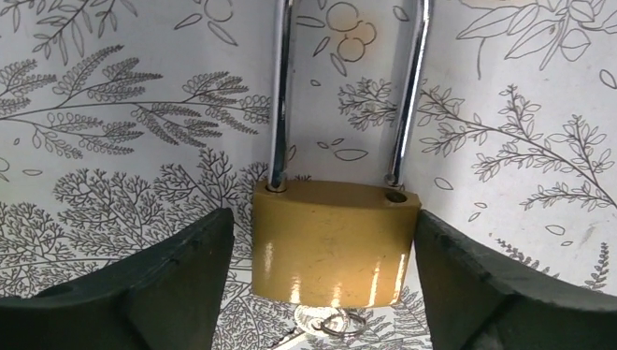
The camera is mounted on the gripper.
Which of the spot at pixel (x=472, y=286) and the spot at pixel (x=601, y=65) is at the greater distance from the camera? Tell me briefly.
=> That would be the spot at pixel (x=601, y=65).
How far are the spot at pixel (x=12, y=93) and the spot at pixel (x=27, y=66) from each other, in inches? Tell me briefly.
=> About 0.4 inches.
The spot at pixel (x=469, y=105) — depth, in inches? Tell me briefly.
=> About 5.1 inches.
I need to know if the spot at pixel (x=27, y=66) is closer than 3 inches to the camera.
=> Nope.
What depth would a depth sensor at the camera report for the spot at pixel (x=159, y=280), in inches? Tell me briefly.
=> Depth: 3.5 inches.
Please report the distance between the lens and the spot at pixel (x=12, y=93). Use inches. Tell me briefly.
=> 5.2 inches, roughly.
